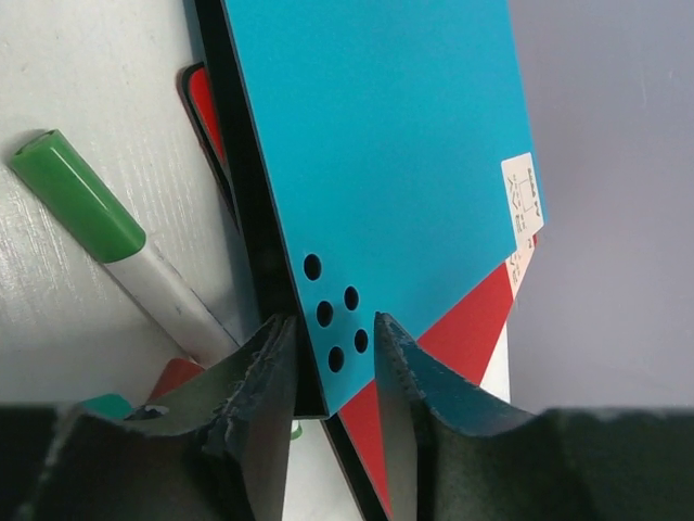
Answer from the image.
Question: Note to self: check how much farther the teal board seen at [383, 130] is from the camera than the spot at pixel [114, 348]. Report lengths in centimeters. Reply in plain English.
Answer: 6.7 centimeters, approximately.

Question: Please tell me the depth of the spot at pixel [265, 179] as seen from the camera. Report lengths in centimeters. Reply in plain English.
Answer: Its depth is about 14.2 centimeters.

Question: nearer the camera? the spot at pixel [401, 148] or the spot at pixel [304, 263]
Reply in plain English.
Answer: The spot at pixel [304, 263] sits closer.

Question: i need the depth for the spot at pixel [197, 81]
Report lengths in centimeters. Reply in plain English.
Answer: It's about 13.4 centimeters away.

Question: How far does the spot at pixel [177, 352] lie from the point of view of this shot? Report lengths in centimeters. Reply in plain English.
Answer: 13.3 centimeters, roughly.

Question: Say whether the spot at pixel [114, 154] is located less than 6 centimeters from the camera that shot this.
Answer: No.

